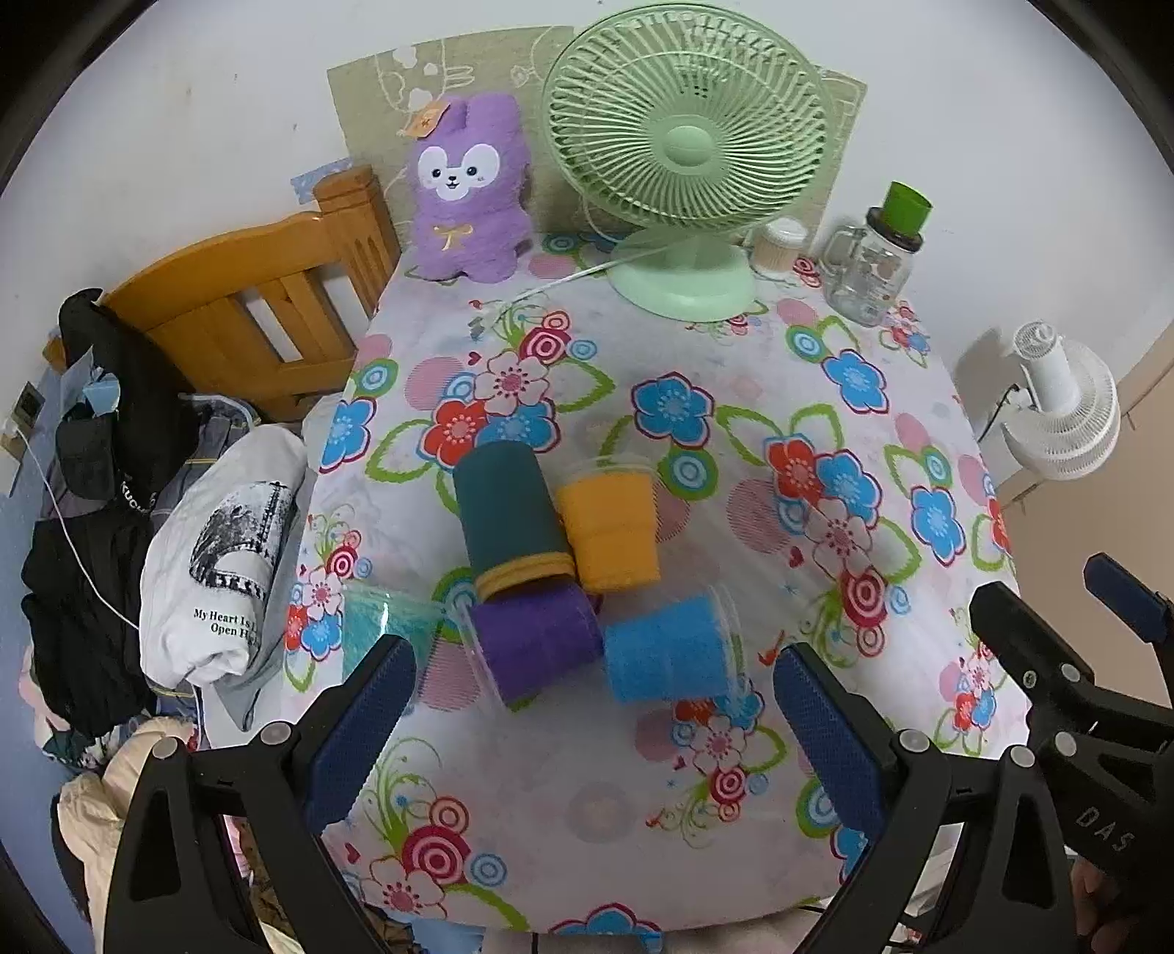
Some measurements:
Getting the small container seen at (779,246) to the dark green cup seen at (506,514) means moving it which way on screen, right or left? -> left
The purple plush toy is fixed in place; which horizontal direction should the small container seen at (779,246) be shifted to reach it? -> left
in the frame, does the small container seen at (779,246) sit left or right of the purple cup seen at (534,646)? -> right
